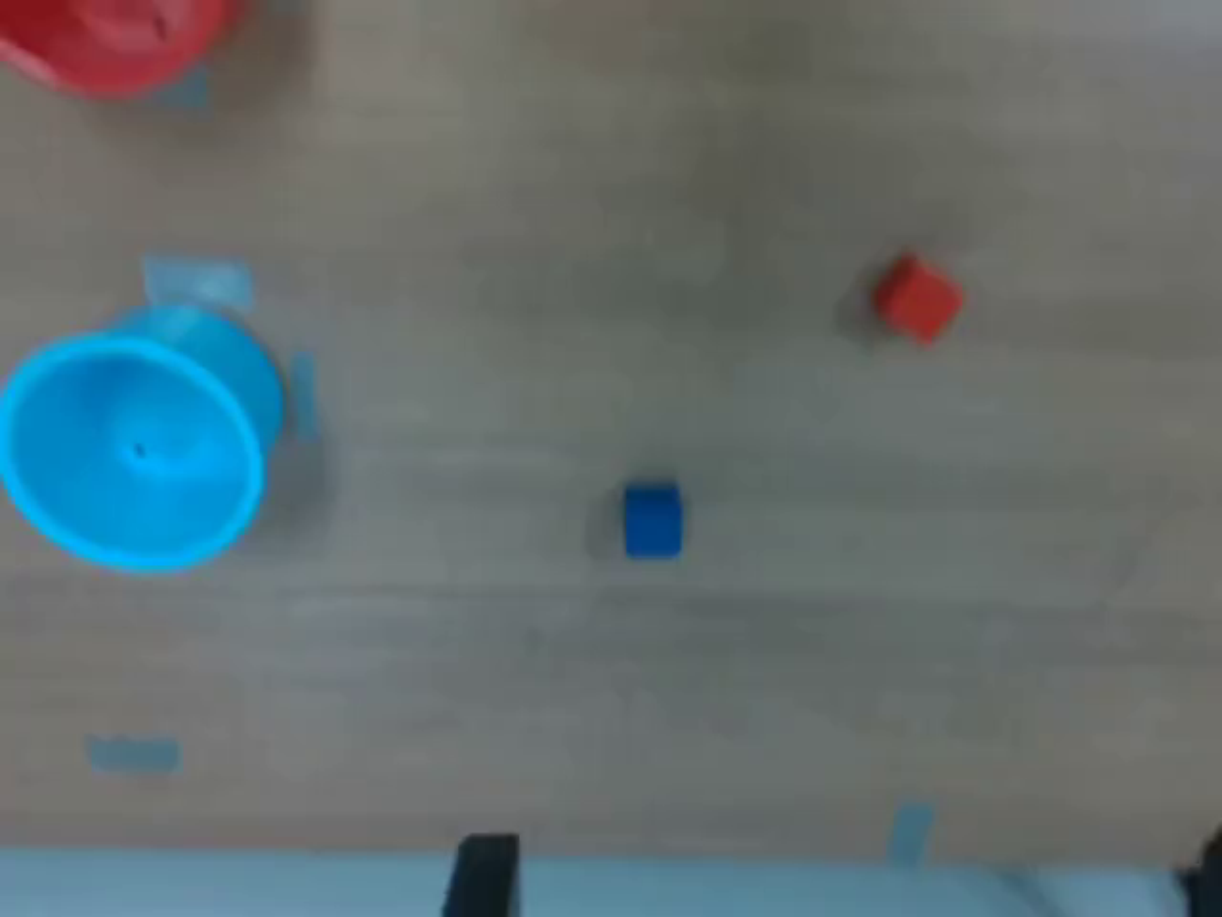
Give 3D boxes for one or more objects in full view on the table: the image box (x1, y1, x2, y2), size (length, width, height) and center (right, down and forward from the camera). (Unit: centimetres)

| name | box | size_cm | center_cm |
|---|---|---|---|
| red cube | [874, 254, 964, 344] | [2.7, 2.7, 2.6] | [12.7, -6.8, 49.1] |
| blue cube | [624, 483, 684, 560] | [2.4, 2.3, 2.8] | [1.9, 2.7, 53.0] |

